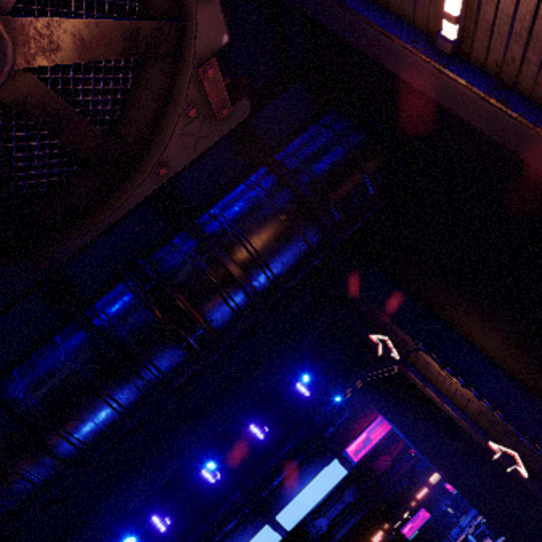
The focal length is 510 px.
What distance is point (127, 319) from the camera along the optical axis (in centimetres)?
726

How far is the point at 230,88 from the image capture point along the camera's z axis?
6.78 metres

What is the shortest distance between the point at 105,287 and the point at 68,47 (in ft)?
12.8

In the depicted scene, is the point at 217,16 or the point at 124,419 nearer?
the point at 217,16

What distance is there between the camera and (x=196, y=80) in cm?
609

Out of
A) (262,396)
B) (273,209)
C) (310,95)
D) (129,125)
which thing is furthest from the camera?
(262,396)

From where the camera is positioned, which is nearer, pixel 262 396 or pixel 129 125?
pixel 129 125

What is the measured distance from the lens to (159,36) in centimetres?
571

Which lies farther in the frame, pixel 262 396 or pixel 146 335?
pixel 262 396

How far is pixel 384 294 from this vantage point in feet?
36.6

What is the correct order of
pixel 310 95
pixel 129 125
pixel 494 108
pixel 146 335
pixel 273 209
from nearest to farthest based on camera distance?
pixel 494 108, pixel 129 125, pixel 146 335, pixel 273 209, pixel 310 95

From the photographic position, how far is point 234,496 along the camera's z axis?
26.5 meters

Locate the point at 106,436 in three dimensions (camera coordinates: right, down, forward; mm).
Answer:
(-2329, 2412, 7310)

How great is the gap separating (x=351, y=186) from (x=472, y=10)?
3.46 meters

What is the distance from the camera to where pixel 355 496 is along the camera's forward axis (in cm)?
2659

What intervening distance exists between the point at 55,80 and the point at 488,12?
4.04 meters

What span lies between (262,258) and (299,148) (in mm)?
1834

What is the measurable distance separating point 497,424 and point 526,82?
7913 millimetres

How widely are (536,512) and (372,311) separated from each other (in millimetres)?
9765

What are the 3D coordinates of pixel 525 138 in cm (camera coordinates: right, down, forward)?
(233, -117, 476)

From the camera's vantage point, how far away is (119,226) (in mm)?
7733

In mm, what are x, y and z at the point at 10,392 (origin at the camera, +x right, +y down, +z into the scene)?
(-3431, 1671, 7056)

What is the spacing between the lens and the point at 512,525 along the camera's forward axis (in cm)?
1807
